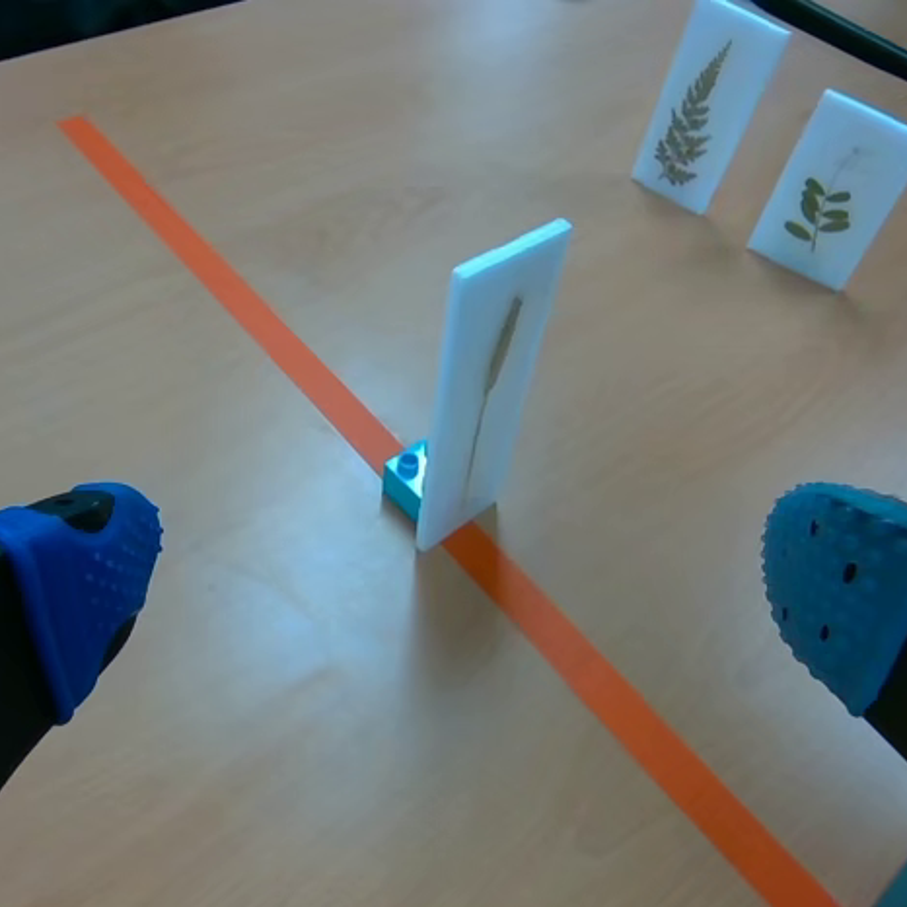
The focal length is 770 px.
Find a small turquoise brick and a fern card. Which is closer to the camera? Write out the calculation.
Small turquoise brick: at (405, 468), depth ≈ 33.6 cm
Fern card: at (730, 49), depth ≈ 42.4 cm
Depths: 33.6 < 42.4
Answer: small turquoise brick
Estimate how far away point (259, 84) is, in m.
0.539
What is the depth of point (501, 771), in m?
0.282
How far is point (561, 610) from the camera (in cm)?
32.2
